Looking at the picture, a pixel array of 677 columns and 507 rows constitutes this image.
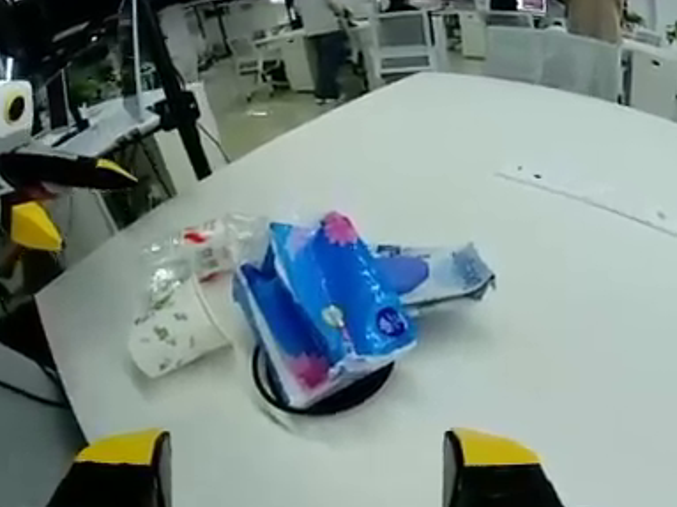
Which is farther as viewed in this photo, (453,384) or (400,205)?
(400,205)

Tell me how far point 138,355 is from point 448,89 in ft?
3.03

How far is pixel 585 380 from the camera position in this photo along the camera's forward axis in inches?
9.15

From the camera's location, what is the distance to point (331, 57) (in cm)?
351.2

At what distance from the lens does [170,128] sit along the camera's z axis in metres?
0.66

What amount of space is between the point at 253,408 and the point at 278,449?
0.139 ft

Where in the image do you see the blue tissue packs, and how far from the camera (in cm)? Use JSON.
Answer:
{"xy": [324, 301], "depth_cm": 27.3}

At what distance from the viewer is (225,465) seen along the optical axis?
228 millimetres

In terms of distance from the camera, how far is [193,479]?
0.719 ft

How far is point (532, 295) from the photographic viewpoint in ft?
1.02

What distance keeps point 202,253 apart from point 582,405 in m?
0.38

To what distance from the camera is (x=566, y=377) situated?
240 mm

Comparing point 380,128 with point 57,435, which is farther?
point 380,128

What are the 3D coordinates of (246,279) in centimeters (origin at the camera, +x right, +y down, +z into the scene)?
(-7.7, 2.2, 30.6)

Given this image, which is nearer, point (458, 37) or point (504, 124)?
point (504, 124)

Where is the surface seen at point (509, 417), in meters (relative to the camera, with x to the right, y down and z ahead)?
(0.125, 0.114, 0.227)

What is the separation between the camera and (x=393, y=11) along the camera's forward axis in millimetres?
2490

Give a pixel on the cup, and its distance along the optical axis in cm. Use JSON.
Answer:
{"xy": [172, 329], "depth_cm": 27.5}

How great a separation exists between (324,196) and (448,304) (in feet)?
0.93
